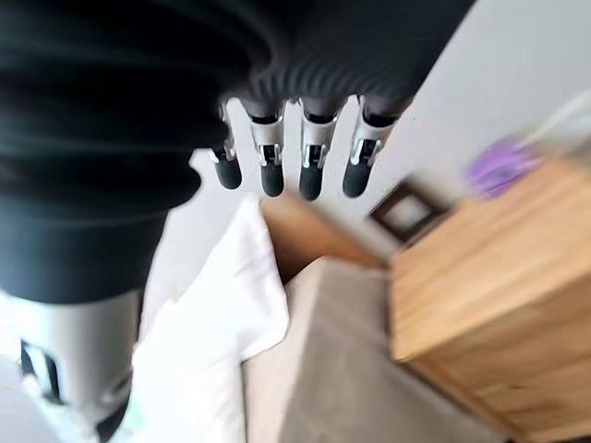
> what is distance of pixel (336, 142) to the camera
0.628 m
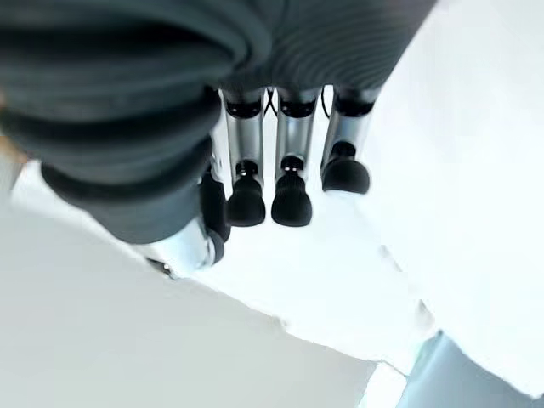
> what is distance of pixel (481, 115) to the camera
0.118 m
